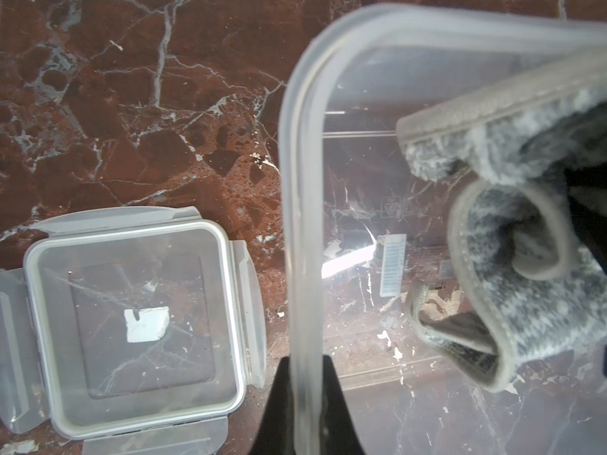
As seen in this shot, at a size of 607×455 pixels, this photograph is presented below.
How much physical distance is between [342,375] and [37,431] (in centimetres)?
28.9

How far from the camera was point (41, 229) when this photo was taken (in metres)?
0.230

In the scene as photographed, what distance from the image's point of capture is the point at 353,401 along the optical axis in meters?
0.262

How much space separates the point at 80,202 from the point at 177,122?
4.31 inches

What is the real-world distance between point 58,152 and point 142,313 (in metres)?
0.154

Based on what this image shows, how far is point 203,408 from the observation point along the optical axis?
25.3 cm

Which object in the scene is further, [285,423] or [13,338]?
[13,338]

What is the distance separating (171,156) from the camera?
238mm

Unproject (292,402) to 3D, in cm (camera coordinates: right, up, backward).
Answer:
(-0.3, -4.8, -7.4)

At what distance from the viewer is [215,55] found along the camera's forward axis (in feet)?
0.773

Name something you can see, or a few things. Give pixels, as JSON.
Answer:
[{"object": "grey cloth", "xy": [532, 276]}]

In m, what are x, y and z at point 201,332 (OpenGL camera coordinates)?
(-0.097, -0.094, -0.248)

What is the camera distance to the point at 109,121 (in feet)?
0.765

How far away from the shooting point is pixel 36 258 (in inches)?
9.03

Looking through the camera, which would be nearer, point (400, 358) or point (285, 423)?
point (285, 423)

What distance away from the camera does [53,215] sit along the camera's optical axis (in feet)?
0.772
